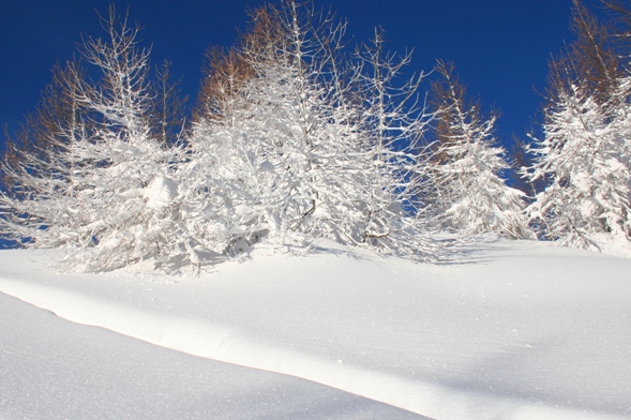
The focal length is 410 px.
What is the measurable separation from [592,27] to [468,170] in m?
5.74

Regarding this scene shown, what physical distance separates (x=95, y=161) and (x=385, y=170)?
5034 mm

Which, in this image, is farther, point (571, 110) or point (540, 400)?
point (571, 110)

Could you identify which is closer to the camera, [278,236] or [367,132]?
[278,236]

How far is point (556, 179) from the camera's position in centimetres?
1292

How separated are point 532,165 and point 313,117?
895 centimetres

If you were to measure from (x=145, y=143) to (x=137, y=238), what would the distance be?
1.53 metres

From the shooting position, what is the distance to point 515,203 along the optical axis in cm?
1597

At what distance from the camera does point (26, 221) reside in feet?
25.4

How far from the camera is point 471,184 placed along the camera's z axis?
52.6 ft

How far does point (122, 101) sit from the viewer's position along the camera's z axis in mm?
6209

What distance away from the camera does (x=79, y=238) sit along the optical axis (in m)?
5.77

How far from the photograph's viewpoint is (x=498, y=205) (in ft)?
53.0

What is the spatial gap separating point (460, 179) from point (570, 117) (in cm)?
436

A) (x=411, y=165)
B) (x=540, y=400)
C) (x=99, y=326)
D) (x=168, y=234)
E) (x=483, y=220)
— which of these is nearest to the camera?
(x=540, y=400)

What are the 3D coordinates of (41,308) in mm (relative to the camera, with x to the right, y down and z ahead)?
(-2756, 986, 3877)

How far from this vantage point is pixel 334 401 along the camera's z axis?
6.98ft

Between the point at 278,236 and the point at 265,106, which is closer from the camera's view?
the point at 278,236

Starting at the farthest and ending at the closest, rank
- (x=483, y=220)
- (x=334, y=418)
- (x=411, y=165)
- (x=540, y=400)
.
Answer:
1. (x=483, y=220)
2. (x=411, y=165)
3. (x=540, y=400)
4. (x=334, y=418)

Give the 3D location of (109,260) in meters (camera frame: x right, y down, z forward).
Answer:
(-2.92, 0.72, 5.55)

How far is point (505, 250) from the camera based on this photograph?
9094mm

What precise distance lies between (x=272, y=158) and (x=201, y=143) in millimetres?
1610

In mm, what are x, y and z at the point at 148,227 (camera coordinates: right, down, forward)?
(-2299, 242, 5424)
